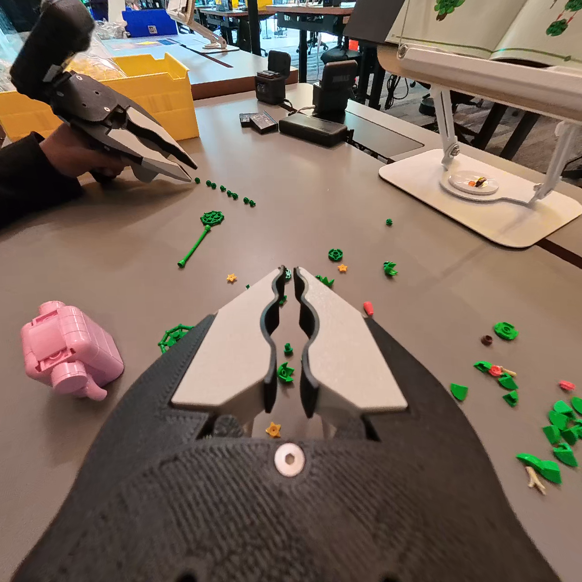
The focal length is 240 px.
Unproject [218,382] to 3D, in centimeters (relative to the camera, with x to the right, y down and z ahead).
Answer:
(-2.1, 2.6, 7.0)

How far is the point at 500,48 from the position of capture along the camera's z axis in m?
0.212

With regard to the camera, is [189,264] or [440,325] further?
[189,264]

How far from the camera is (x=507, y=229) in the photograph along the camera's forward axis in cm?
28.9

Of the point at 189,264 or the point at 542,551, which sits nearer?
the point at 542,551

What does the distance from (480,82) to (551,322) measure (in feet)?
0.739

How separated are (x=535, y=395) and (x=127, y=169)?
0.582 meters

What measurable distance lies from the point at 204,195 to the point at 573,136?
40.9 centimetres

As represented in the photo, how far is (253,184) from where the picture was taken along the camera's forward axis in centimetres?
37.3

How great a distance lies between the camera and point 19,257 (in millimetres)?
279

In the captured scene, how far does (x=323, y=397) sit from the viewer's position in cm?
7.0

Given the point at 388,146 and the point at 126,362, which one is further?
the point at 388,146

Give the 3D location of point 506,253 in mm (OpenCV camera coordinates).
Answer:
(237, -41, 269)

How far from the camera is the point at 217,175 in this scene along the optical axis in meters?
0.391

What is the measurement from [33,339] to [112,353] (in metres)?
0.045

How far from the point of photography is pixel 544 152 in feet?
6.560

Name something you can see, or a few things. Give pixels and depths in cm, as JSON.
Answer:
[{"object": "white book stand", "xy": [478, 202], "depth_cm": 32.5}, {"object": "open booklet", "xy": [466, 28], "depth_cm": 23.2}, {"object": "yellow bin", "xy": [151, 91], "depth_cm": 40.8}, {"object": "pink lego build", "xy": [69, 349], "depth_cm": 15.4}]

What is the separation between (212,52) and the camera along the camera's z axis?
3.162ft
